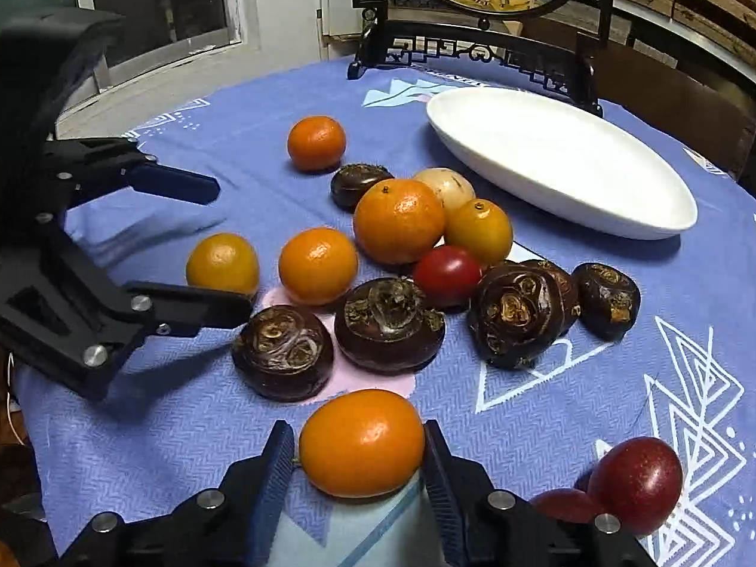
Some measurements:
Getting the white plate at column 549, row 153 to the orange tomato at column 363, row 443 means moving it which way on screen, right or left?
left

To get the small red fruit at column 446, row 274 over to the white plate at column 549, row 153, would it have to move closer to the camera or farther from the camera?
farther

To reach the white plate at column 549, row 153 in this image, which way should the orange tomato at column 363, row 443 go vertically?
up

In the wrist camera image, which vertical direction is the small red fruit at column 446, row 274 from the pale round fruit at column 446, row 182? Reply with down or up.
down

The orange tomato at column 363, row 443 narrower than 10 cm? Yes or no?
yes

versus the orange tomato at column 363, row 443, is the white plate at column 549, row 153 farther or closer in camera depth?
farther

